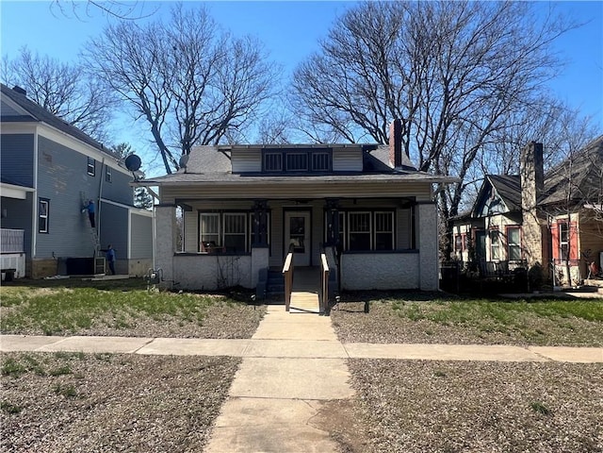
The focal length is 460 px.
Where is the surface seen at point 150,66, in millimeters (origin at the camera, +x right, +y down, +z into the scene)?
(-10198, -10769, 31016)

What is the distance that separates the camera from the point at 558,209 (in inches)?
688

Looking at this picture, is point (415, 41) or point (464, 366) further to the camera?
point (415, 41)

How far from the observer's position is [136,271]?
25859 mm

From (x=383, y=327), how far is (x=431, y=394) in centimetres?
394

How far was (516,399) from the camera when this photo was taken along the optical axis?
4.86m

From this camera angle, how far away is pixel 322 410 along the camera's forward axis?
4617 mm

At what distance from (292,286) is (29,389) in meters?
9.12

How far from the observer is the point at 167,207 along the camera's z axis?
14641 millimetres

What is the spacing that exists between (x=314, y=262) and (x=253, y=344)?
9949 millimetres

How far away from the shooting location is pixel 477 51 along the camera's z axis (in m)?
23.8

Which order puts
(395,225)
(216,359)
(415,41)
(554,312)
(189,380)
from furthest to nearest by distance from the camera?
1. (415,41)
2. (395,225)
3. (554,312)
4. (216,359)
5. (189,380)

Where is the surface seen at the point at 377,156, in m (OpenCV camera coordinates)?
(3.06, -2.83, 18.53)

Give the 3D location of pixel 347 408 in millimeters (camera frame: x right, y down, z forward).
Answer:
(464, 1841, 4668)

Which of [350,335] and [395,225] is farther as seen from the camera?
[395,225]

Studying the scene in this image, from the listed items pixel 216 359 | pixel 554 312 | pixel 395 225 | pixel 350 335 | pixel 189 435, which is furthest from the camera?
pixel 395 225

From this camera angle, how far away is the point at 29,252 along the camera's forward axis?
18375 millimetres

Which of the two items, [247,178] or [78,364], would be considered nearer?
[78,364]

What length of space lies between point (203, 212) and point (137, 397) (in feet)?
42.2

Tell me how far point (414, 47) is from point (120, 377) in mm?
24028

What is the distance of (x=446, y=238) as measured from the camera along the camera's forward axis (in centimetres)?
2714

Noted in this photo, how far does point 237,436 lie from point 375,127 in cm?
2603

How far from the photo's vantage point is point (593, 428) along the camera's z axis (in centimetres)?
414
